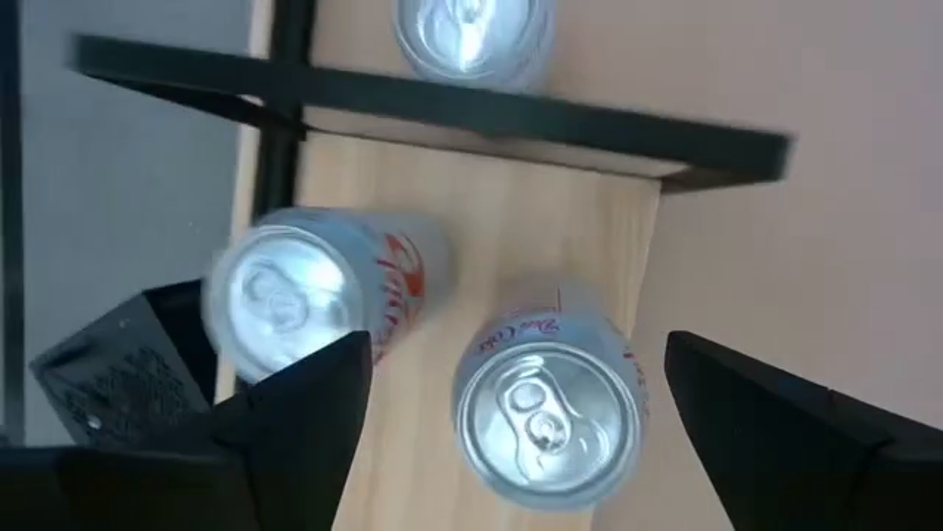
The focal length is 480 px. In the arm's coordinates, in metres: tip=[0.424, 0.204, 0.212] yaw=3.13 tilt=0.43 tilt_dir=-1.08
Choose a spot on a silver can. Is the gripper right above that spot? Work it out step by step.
Silver can: pixel (548, 406)
Going straight down, the gripper lands at: (533, 340)
Offset right in the picture ≈ 0.004 m
Offset up in the picture ≈ -0.019 m
Picture right, in the arm's axes = (cos(yaw), sin(yaw)) = (cos(3.13), sin(3.13)) = (-1.000, 0.012)
Picture up, in the arm's axes = (-sin(yaw), cos(yaw)) = (-0.012, -1.000)
Move = offset right * picture right + offset up * picture up = 0.004 * (-1.000, 0.012) + (-0.019) * (-0.012, -1.000) = (-0.004, 0.019) m
Target = tip + move = (0.424, 0.204) + (-0.004, 0.019) = (0.420, 0.223) m
Distance to move = sqrt((-0.004)^2 + 0.019^2) = 0.019 m
Lined up (within 0.02 m)? 0.019 < 0.02, so yes
